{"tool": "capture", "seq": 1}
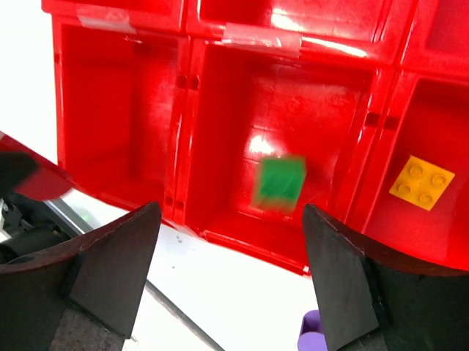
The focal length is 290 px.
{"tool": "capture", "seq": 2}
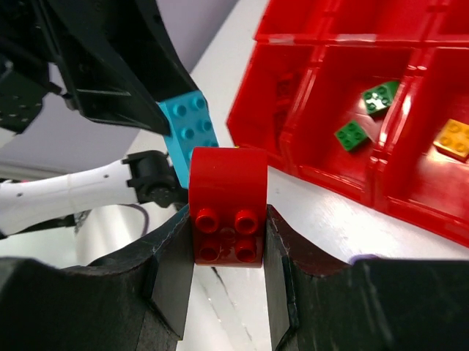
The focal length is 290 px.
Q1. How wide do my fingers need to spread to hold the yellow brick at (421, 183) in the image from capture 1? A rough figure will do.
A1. Roughly 3 centimetres.

